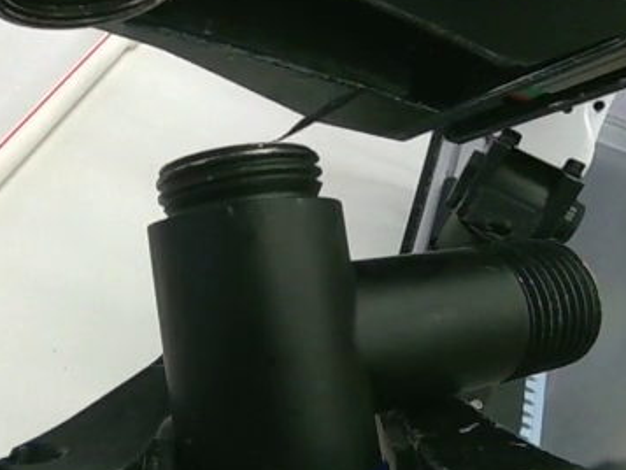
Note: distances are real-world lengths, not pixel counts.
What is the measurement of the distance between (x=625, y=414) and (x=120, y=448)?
0.56 meters

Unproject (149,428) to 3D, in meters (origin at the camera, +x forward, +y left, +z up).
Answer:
(0.075, 0.018, -0.022)

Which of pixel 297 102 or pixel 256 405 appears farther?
pixel 297 102

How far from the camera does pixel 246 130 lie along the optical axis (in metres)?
0.65

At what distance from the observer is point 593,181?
71.9cm

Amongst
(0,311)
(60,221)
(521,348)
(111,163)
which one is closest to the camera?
(521,348)

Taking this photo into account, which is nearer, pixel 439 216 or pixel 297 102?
pixel 297 102

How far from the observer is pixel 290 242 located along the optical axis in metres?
0.07

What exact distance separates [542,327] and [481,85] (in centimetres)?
4.0

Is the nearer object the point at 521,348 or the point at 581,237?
the point at 521,348

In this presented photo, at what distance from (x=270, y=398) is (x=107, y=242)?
48.4 cm

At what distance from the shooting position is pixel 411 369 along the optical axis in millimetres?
83

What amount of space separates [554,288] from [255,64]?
54mm

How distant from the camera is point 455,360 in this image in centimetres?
8.7

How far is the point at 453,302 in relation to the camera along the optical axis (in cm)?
8.8

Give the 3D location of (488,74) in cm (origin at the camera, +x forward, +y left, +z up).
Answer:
(10.8, -2.7, 2.5)

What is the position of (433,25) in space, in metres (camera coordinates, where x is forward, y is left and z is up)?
(0.090, -0.016, 0.027)

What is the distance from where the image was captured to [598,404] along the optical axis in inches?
21.38

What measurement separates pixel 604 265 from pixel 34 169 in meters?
0.51

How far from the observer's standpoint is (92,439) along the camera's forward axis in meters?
0.07

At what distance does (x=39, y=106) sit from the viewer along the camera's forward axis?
0.58 meters

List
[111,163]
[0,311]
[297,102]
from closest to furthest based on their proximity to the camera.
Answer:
[297,102] → [0,311] → [111,163]

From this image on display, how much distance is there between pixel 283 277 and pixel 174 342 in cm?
1.4
